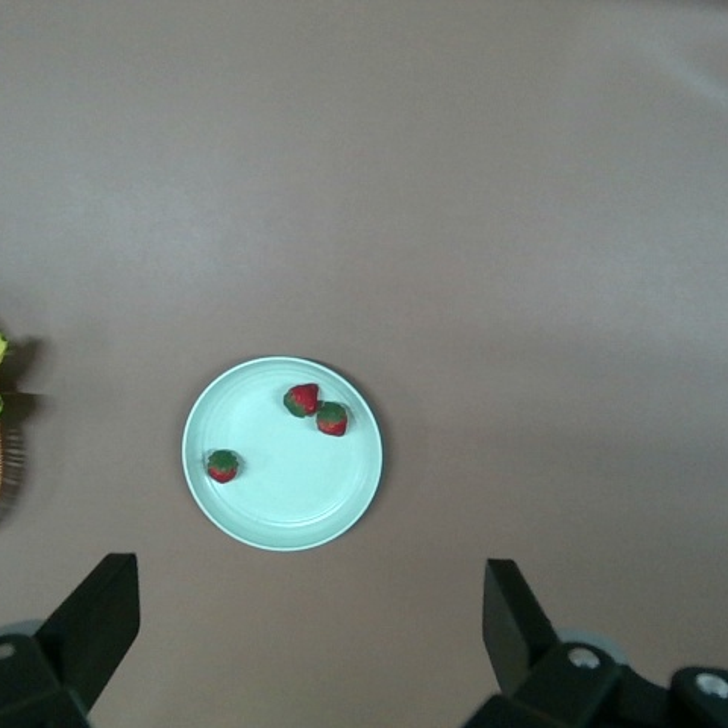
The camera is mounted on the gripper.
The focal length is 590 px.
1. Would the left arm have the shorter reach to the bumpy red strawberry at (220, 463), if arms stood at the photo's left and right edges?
yes
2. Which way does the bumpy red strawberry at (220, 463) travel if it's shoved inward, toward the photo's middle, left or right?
right
